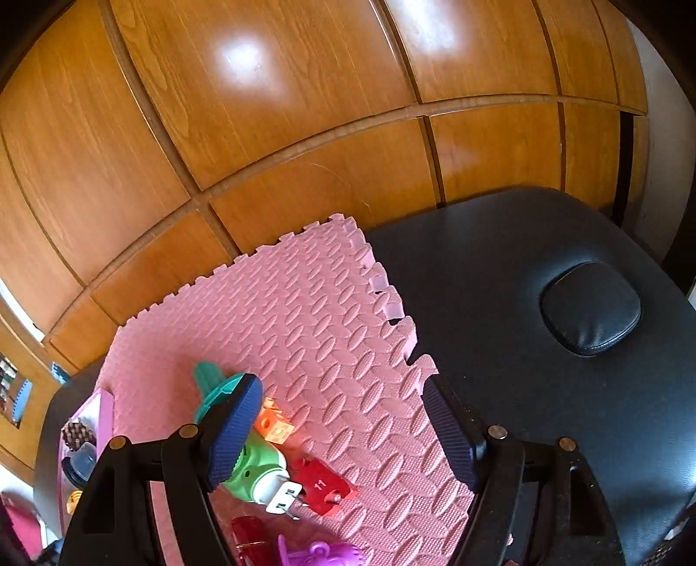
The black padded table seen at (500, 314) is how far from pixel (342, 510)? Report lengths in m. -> 0.228 m
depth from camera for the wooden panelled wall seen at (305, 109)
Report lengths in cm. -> 31.5 cm
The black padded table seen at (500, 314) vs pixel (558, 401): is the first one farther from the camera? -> Yes
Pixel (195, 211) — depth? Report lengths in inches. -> 15.0 in
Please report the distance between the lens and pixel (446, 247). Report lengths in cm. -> 32.9 cm
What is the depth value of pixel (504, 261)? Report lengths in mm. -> 283 mm
